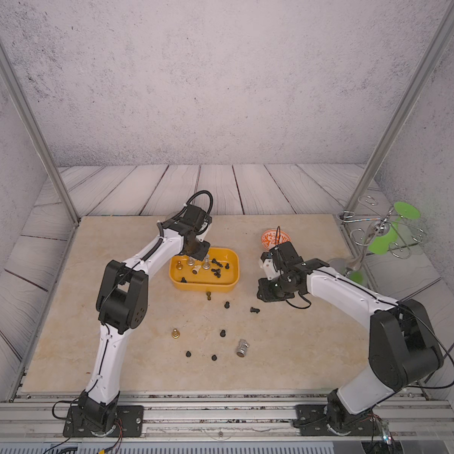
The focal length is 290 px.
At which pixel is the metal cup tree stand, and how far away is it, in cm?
(387, 232), 82.1 cm
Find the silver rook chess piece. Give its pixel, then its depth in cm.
(243, 345), 86.9 cm
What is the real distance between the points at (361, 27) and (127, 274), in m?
0.875
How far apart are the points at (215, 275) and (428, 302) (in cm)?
64.6
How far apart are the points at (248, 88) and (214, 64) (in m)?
0.126
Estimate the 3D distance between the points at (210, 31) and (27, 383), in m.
1.109
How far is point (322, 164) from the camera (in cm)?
107.9
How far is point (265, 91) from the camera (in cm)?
88.1
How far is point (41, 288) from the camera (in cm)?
101.0
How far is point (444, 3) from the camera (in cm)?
71.9
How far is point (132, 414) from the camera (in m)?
0.751
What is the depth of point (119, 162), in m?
1.071
